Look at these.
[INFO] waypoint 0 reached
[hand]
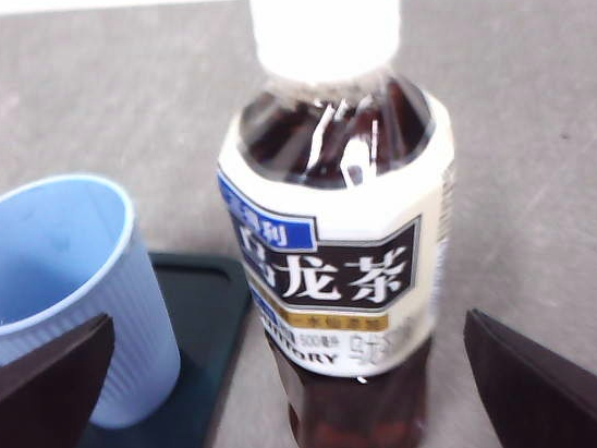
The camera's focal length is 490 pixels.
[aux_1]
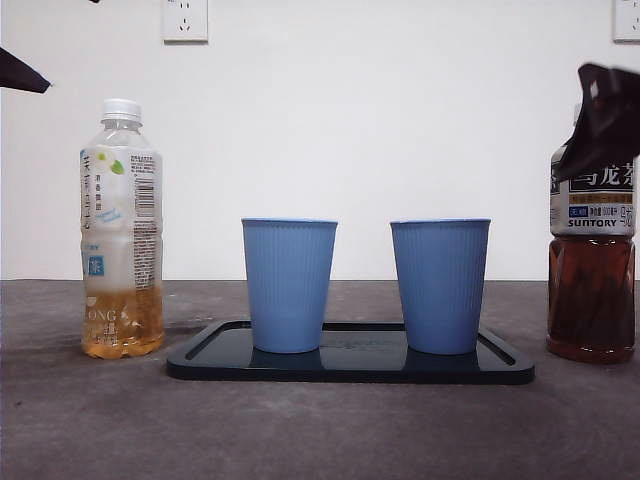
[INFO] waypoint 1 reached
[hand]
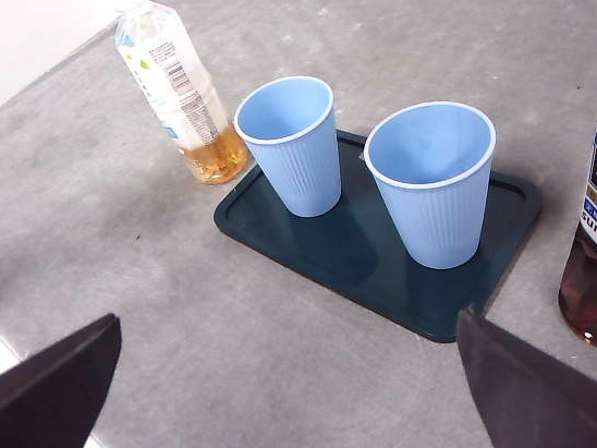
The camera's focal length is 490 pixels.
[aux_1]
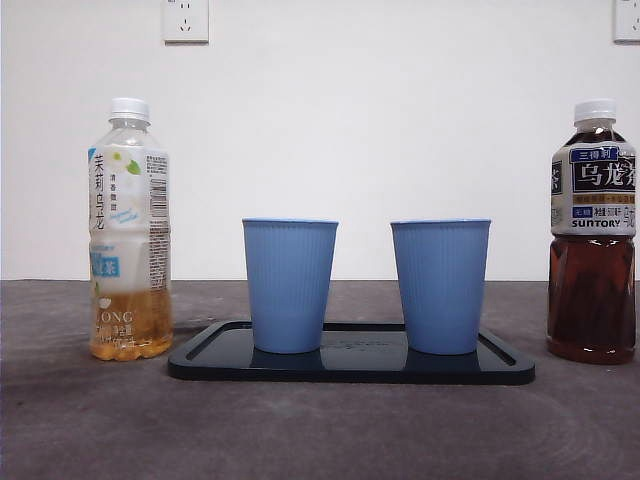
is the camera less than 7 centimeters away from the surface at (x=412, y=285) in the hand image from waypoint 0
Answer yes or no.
No
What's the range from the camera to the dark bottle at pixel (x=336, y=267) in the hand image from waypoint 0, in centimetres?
11.8 centimeters
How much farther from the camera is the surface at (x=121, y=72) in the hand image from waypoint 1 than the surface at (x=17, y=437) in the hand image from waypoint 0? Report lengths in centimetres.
67.2 centimeters
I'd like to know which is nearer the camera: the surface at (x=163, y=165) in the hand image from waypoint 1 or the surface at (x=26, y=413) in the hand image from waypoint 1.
The surface at (x=26, y=413) in the hand image from waypoint 1
